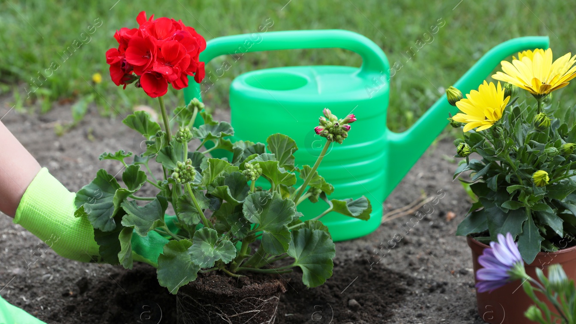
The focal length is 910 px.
(1) Where along the depth axis is the green watering can seen at (343, 96), counting from the camera? Use millimetres. Answer in JSON.
Solution: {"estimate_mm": 1184}
(2) From where this photo was taken, how far away is the watering can handle seen at (294, 42)? Use millimetres. Answer in JSON.
Solution: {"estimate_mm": 1158}
(3) Can you tell how far the gardening glove seen at (67, 227) is from the camera? Use millimetres. Answer in JSON.
Solution: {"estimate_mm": 1069}
(4) Which is at a greater distance from the camera, the watering can spout seen at (440, 110) or the potted flower plant seen at (210, 204)? Answer in JSON.
Solution: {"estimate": "watering can spout"}
(5) Estimate the camera's range to the point at (133, 290). Use millimetres. Answer in JSON.
Solution: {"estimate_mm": 1185}
(6) From where this photo was taken, how far away is the point at (494, 148)? Use millimetres. Answer in JSON.
Solution: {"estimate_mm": 1028}
